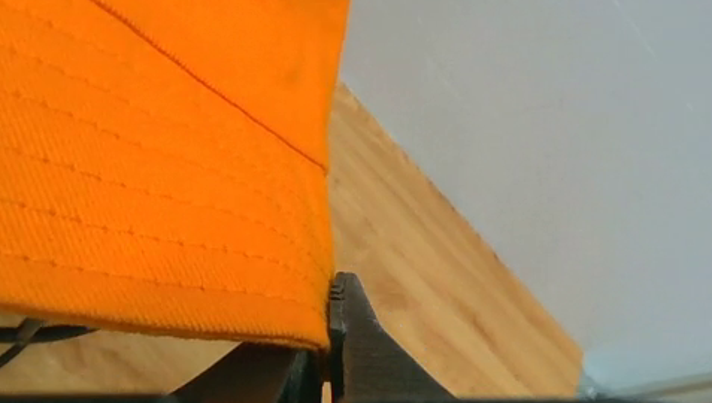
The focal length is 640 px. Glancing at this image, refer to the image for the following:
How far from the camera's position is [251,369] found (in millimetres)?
89

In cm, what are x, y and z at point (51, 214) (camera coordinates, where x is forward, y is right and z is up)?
(8.0, -3.8, -0.2)

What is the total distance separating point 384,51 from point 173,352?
30.9cm

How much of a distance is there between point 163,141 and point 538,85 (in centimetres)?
47.0

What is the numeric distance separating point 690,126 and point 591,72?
0.283ft

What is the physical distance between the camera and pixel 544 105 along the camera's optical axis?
531 mm

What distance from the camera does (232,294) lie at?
0.304 ft

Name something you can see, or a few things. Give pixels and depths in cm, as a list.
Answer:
- hat [30,75]: 8.5 cm

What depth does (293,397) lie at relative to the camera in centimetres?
8.1

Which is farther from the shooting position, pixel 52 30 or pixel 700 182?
pixel 700 182

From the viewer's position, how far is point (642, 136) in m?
0.512

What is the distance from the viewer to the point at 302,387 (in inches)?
3.39

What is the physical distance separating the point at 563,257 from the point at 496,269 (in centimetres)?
6.7

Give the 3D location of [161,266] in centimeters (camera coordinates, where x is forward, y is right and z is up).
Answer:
(8.6, -2.6, -0.9)

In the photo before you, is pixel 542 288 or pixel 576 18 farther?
pixel 542 288

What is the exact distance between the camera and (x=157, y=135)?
0.094 meters

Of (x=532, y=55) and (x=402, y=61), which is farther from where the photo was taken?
(x=402, y=61)

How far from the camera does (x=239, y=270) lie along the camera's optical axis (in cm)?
9.5
